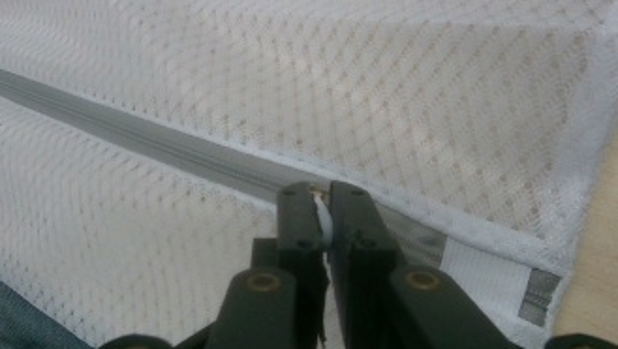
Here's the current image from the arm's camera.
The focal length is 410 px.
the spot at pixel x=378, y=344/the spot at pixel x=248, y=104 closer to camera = the spot at pixel x=378, y=344
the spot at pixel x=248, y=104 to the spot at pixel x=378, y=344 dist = 12.2 centimeters
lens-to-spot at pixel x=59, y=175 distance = 19.7 centimeters
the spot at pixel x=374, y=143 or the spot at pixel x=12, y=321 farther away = the spot at pixel x=12, y=321
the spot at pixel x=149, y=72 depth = 19.4 centimeters
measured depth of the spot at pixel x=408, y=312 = 6.3 centimeters
